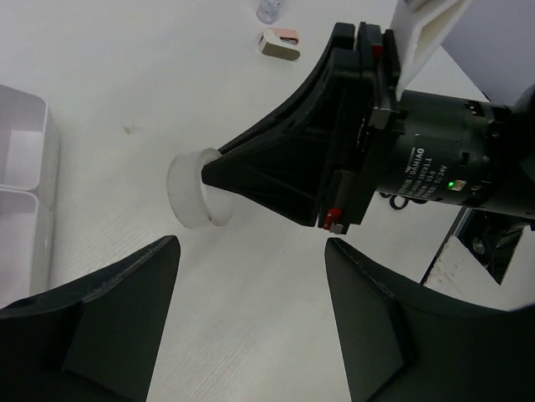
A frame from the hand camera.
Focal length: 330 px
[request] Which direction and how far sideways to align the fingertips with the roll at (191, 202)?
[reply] Around 0.038 m left.
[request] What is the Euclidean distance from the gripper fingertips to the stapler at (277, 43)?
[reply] 0.422 m from the fingertips.
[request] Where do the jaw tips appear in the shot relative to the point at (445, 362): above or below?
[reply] In the shot, the jaw tips are above the point at (445, 362).
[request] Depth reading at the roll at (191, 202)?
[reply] 0.195 m from the camera.
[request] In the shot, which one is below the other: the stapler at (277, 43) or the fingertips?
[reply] In the shot, the fingertips are below the stapler at (277, 43).
